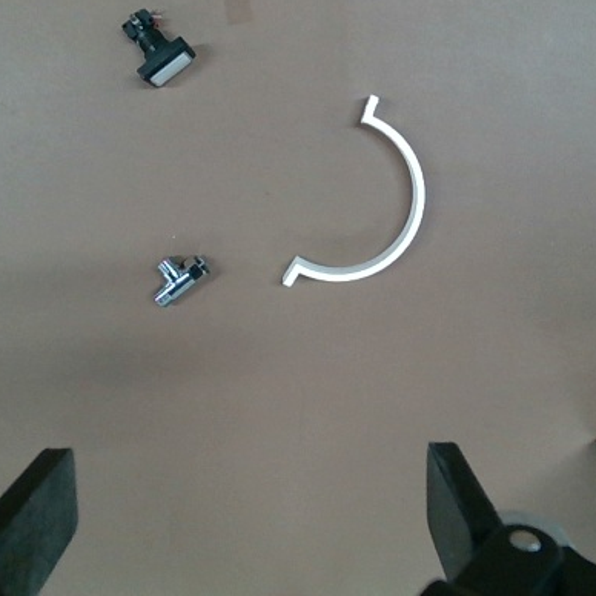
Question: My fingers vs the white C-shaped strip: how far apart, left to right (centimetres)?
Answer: 2.0 right

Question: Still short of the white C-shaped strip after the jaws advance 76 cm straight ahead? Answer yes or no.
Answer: no

